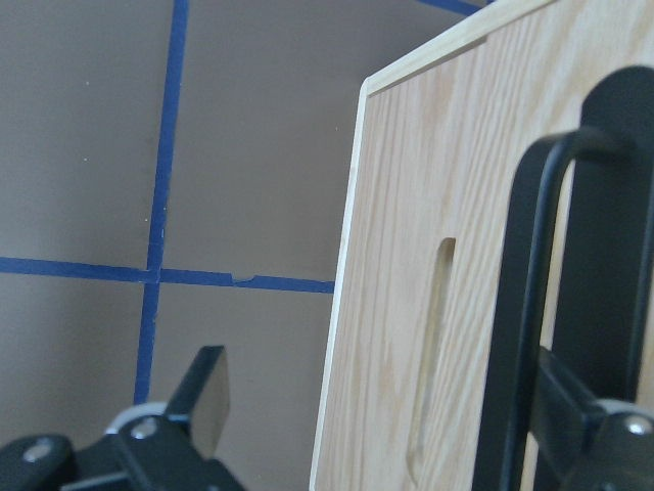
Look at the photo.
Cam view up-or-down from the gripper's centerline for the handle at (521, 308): up
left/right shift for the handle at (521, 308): 40 mm to the right
